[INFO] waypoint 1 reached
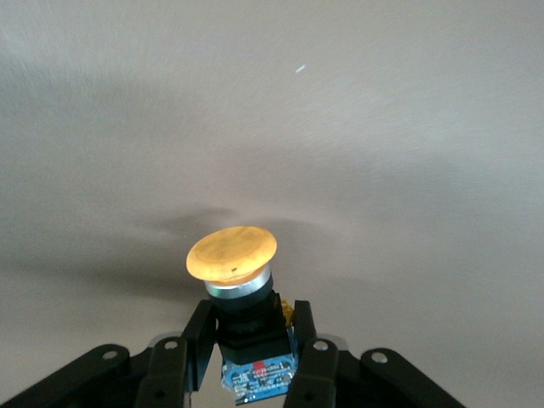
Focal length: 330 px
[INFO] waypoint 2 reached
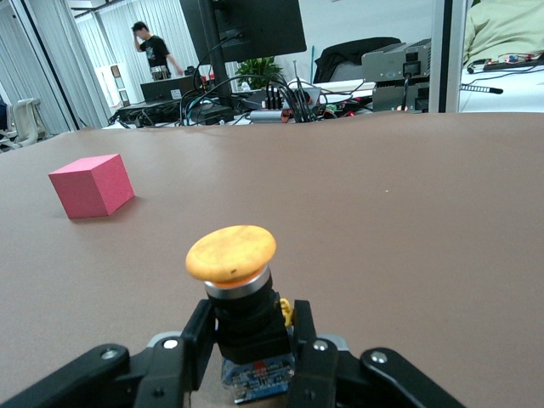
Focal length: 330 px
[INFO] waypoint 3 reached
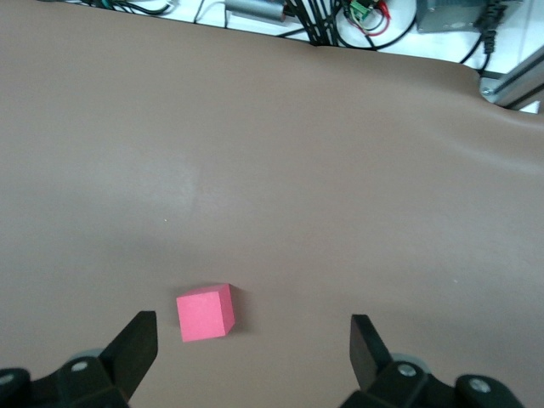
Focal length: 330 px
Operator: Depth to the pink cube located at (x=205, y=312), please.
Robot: 43.2 cm
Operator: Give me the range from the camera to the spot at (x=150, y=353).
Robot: 14.4 cm
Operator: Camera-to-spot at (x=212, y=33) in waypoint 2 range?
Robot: 94.9 cm
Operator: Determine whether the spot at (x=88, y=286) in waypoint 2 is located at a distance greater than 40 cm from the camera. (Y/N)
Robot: N
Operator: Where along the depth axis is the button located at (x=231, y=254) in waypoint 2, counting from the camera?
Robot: 13.2 cm
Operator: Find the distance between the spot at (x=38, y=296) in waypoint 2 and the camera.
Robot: 26.2 cm
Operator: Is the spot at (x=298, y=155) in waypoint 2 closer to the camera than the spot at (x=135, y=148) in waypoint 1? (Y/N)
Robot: N
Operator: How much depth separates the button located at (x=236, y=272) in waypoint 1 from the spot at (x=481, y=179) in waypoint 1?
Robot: 7.6 cm
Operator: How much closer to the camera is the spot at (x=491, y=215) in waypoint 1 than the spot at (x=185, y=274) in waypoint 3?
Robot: 28.8 cm
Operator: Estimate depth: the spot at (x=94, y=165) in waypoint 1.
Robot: 17.1 cm
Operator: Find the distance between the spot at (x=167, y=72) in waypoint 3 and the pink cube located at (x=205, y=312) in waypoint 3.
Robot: 37.4 cm
